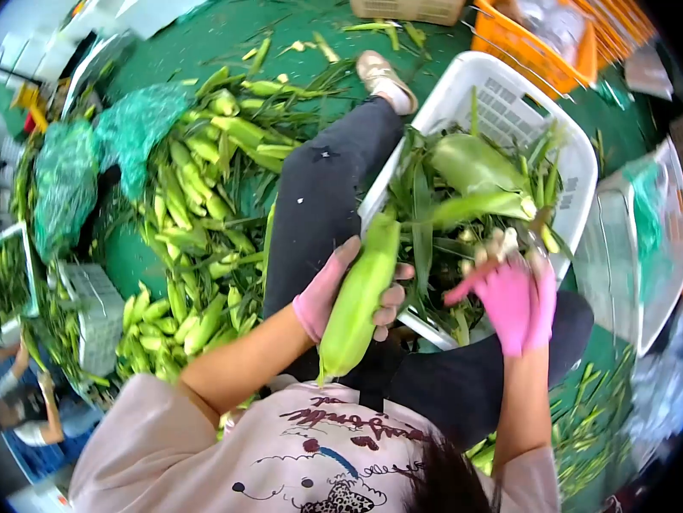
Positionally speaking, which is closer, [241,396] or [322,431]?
[322,431]

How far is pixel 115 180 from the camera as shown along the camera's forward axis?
81.4cm

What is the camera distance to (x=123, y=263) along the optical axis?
84.5 centimetres

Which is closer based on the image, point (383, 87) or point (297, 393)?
point (297, 393)

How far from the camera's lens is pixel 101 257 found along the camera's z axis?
0.862 metres

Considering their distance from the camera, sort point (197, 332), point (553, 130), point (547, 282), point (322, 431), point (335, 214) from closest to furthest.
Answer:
point (322, 431)
point (547, 282)
point (335, 214)
point (553, 130)
point (197, 332)

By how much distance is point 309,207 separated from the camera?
0.368 metres

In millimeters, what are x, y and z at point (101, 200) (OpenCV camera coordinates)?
(-1159, -269, 849)

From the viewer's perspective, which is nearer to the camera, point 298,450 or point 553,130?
point 298,450

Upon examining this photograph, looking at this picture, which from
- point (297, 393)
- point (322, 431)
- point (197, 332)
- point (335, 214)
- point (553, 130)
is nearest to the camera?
point (322, 431)

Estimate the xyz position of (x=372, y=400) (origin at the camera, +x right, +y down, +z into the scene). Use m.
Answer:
(0.043, 0.186, 0.301)

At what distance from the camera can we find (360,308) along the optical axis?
27.6cm

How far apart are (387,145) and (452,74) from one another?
0.758 ft

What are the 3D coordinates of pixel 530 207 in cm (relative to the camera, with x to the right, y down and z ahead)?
(26.5, -6.6, 29.2)

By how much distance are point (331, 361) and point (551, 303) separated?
0.880 feet

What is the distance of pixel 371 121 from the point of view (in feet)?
1.677

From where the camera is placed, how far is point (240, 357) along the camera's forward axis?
303mm

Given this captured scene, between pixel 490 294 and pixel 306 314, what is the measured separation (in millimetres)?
241

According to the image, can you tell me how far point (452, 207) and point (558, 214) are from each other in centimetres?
41.2

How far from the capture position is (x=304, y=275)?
0.372 metres

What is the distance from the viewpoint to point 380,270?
0.287m

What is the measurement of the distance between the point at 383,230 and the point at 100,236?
1321 mm

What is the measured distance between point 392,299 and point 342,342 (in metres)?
0.071
